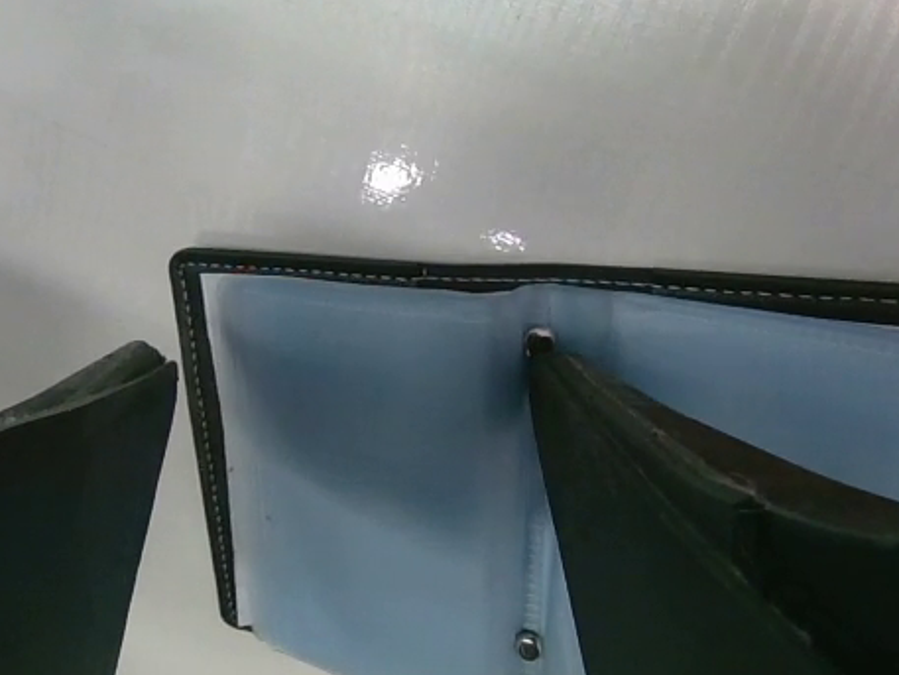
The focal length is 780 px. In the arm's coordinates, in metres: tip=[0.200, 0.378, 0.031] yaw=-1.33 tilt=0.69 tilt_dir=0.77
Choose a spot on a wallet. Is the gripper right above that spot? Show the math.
Wallet: pixel (384, 536)
Where the gripper would land: (366, 352)
Gap right in the image: about 0.004 m
Gap up in the image: about -0.042 m
Image right, in the arm's axes = (cos(yaw), sin(yaw)) = (cos(-1.33), sin(-1.33)) = (0.238, -0.971)
Image up, in the arm's axes = (-sin(yaw), cos(yaw)) = (0.971, 0.238)
Move = gap right * image right + gap up * image up = 0.004 * (0.238, -0.971) + (-0.042) * (0.971, 0.238) = (-0.040, -0.014) m
New position = tip + move = (0.200, 0.378) + (-0.040, -0.014) = (0.160, 0.364) m
Distance to move = sqrt((-0.040)^2 + (-0.014)^2) = 0.042 m
Lined up (within 0.02 m)? 0.042 >= 0.02, so no
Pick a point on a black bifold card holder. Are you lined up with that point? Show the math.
Black bifold card holder: pixel (459, 461)
Where the gripper would land: (366, 352)
Gap right in the image: about 0.021 m
Gap up in the image: about -0.021 m
Image right, in the arm's axes = (cos(yaw), sin(yaw)) = (cos(-1.33), sin(-1.33)) = (0.238, -0.971)
Image up, in the arm's axes = (-sin(yaw), cos(yaw)) = (0.971, 0.238)
Move = gap right * image right + gap up * image up = 0.021 * (0.238, -0.971) + (-0.021) * (0.971, 0.238) = (-0.015, -0.025) m
New position = tip + move = (0.200, 0.378) + (-0.015, -0.025) = (0.185, 0.353) m
Distance to move = sqrt((-0.015)^2 + (-0.025)^2) = 0.029 m
Lined up (within 0.02 m)? 0.029 >= 0.02, so no
